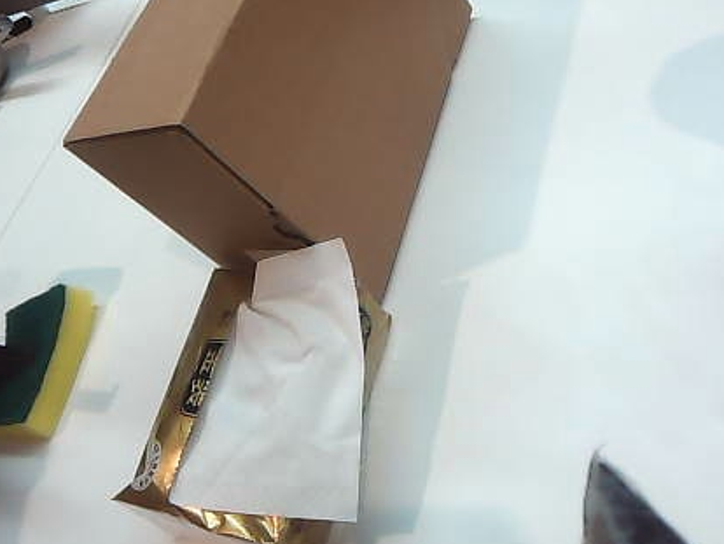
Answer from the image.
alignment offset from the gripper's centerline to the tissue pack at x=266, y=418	3.6 cm left / 21.9 cm down.
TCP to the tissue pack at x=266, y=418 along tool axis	19.5 cm.
